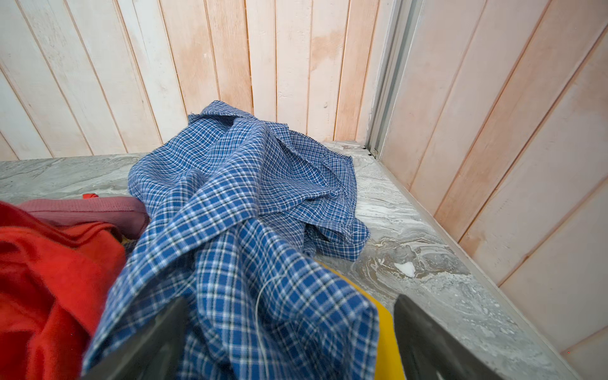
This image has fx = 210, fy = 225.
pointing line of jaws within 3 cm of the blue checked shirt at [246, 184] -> No
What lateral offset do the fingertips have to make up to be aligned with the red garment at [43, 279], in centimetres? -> left by 11.1
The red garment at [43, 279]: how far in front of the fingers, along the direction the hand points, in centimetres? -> 0.8
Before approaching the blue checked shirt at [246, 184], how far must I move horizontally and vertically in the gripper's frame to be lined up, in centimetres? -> left by 2.4, up by 3.2
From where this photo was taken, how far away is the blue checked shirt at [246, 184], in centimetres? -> 12.5
